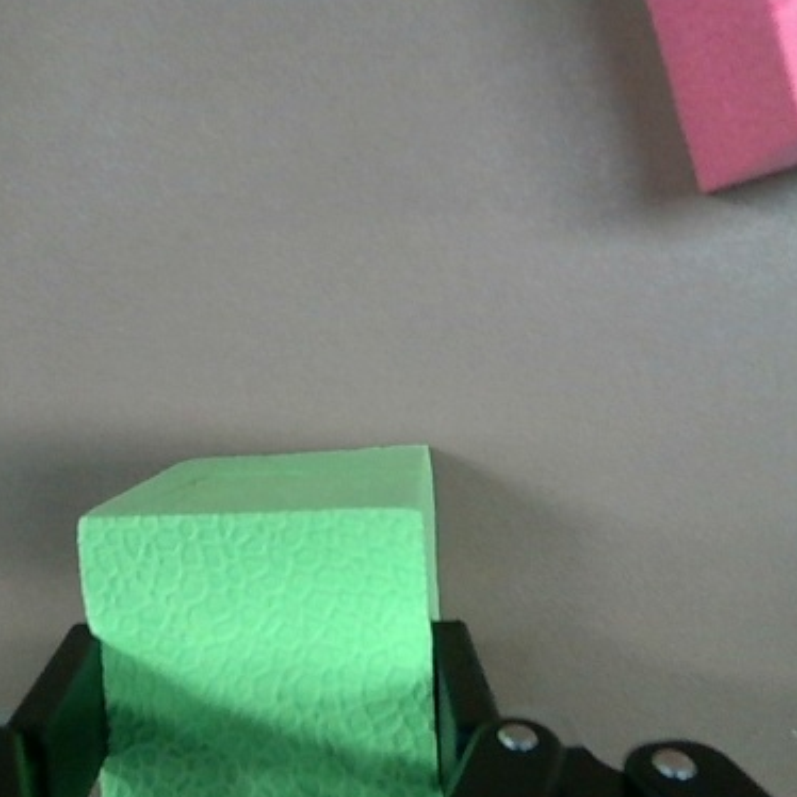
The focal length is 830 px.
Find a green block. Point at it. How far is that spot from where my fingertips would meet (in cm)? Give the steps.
Where the fingertips would meet: pixel (270, 655), depth ≈ 16.4 cm
Green block: pixel (261, 591), depth ≈ 13.1 cm
Forward = object depth - fingertip depth = 13.1 - 16.4 = -3.3 cm
Right of the fingertips ≈ 0.1 cm
Down from the fingertips ≈ -2.2 cm
Distance = √(forward² + right² + down²) = √((-3.3)² + 0.1² + (-2.2)²) = 4.0 cm
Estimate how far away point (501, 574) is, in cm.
18.7
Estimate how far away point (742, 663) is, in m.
0.18
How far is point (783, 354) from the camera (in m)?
0.17
